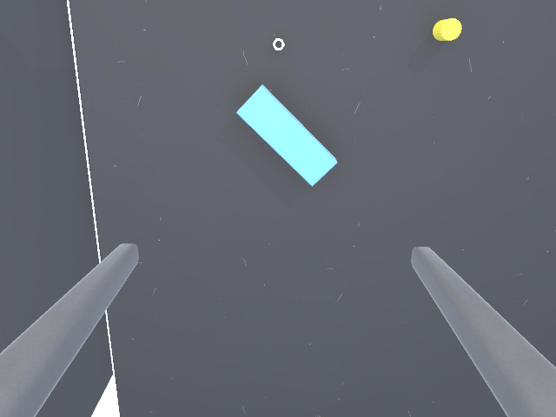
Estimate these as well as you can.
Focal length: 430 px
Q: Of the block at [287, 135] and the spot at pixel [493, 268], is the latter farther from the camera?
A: yes
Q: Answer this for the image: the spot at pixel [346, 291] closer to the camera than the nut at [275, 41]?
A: no
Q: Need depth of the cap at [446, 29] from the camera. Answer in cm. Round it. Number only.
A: 38
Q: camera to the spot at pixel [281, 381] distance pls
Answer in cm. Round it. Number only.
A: 54
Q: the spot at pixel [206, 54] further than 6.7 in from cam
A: yes
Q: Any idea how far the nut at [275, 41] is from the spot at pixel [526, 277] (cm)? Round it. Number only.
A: 37
